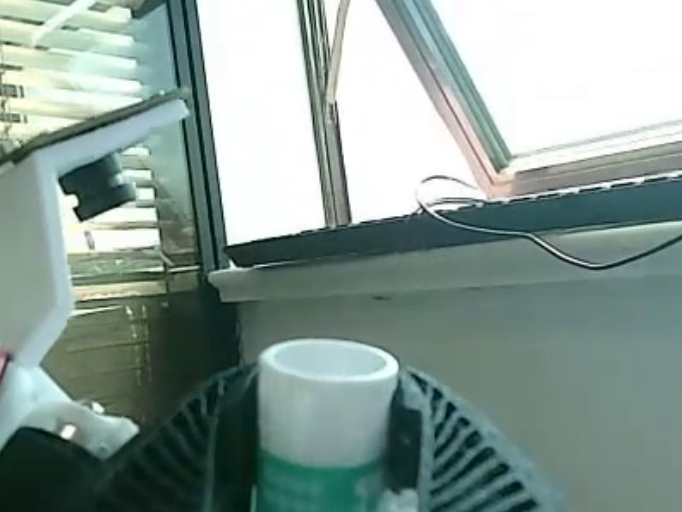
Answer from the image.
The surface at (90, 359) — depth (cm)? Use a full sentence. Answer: In this image, the depth of the surface at (90, 359) is roughly 78.3 cm.
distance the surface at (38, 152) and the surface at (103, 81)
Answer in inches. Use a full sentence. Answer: The distance separating the surface at (38, 152) and the surface at (103, 81) is roughly 31.0 in.
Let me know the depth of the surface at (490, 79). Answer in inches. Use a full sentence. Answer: In this image, the depth of the surface at (490, 79) is roughly 48.8 in.
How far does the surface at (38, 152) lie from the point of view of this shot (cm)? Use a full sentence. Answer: From the lens, the surface at (38, 152) is about 15.3 cm away.
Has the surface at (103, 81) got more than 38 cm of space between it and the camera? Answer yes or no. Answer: yes
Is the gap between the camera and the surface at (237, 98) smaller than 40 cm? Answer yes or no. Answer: no
